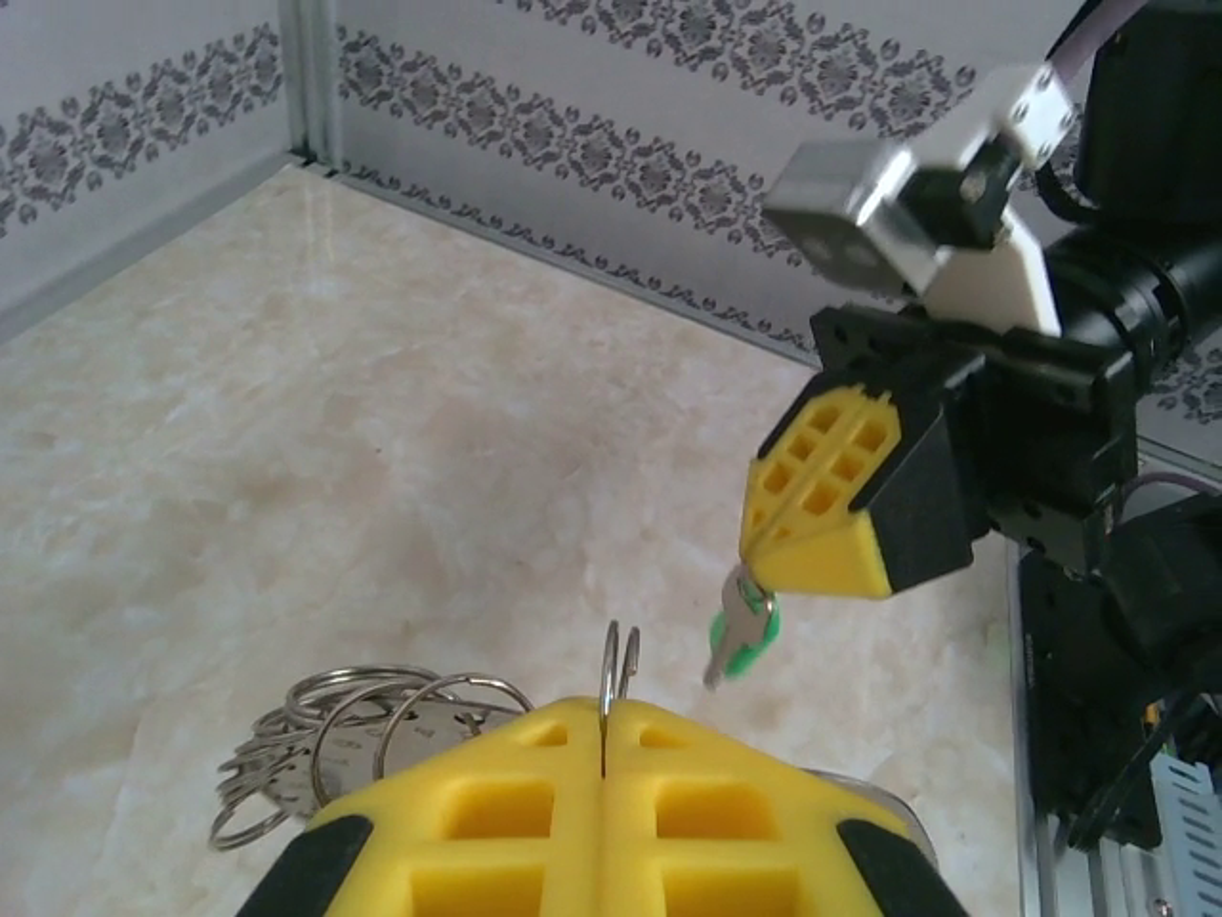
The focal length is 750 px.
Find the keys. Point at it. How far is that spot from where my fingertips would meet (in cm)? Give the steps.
Where the fingertips would meet: pixel (604, 739), depth ≈ 9.4 cm
Keys: pixel (741, 631), depth ≈ 24.7 cm
Forward = object depth − fingertip depth = 24.7 − 9.4 = 15.3 cm
Right of the fingertips ≈ 4.6 cm
Down from the fingertips ≈ 2.1 cm
Distance = √(forward² + right² + down²) = √(15.3² + 4.6² + 2.1²) = 16.1 cm
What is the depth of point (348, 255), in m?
0.644
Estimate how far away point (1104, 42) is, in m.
0.205
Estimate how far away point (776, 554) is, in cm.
22.0
